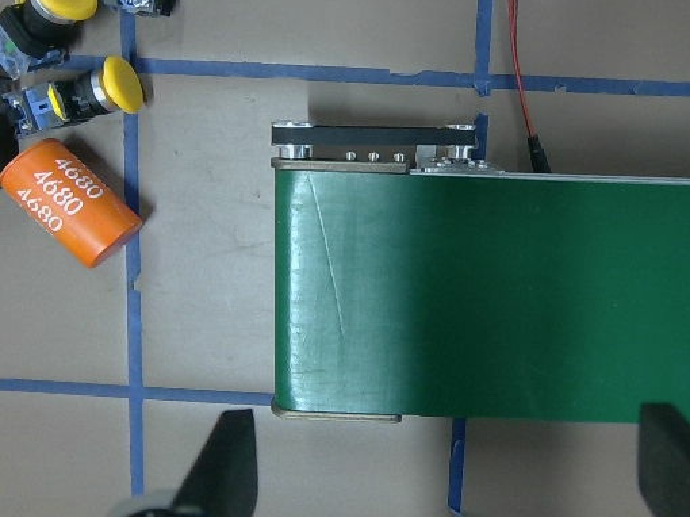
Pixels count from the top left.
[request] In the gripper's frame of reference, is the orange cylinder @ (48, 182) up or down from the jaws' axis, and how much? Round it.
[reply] Shift 4 cm up.
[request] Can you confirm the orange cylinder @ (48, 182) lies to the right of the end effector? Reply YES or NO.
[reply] NO.
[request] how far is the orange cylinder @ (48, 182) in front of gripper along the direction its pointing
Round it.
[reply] Looks like 24 cm.
